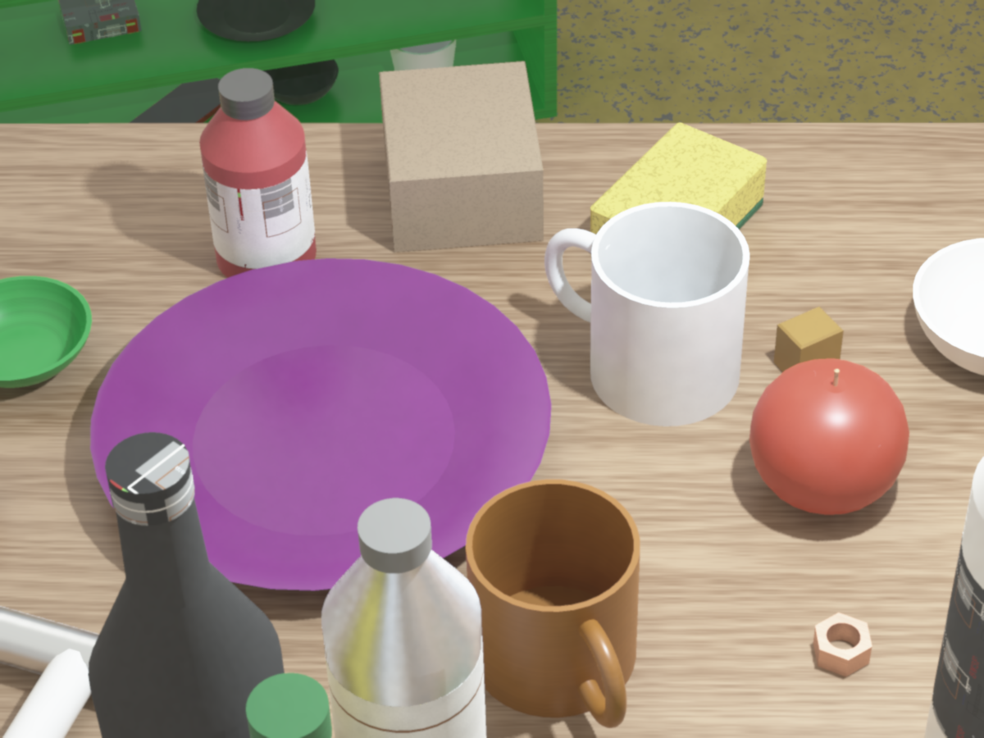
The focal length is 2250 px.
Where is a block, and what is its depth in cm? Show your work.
Location: (807, 339)
Edge pixels: (775, 345), (842, 330)
Size in pixels = √((842 − 775)² + (345 − 330)²) = 69 px
Actual size ≈ 3.8 cm
Depth = focal length × actual size / size in pixels = 2250 × 3.8 / 69 = 123.9 cm
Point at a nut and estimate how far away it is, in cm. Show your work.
Location: (846, 633)
Edge pixels: (836, 614), (848, 675)
Size in pixels = √((848 − 836)² + (675 − 614)²) = 62 px
Actual size ≈ 3.1 cm
Depth = focal length × actual size / size in pixels = 2250 × 3.1 / 62 = 112.5 cm
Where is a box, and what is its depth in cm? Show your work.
Location: (462, 157)
Edge pixels: (386, 162), (539, 150)
Size in pixels = √((539 − 386)² + (162 − 150)²) = 153 px
Actual size ≈ 8.9 cm
Depth = focal length × actual size / size in pixels = 2250 × 8.9 / 153 = 130.9 cm
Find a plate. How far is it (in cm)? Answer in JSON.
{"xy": [330, 409], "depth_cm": 123.8}
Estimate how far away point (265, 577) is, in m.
1.132
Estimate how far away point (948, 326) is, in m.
1.273
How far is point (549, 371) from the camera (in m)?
1.262
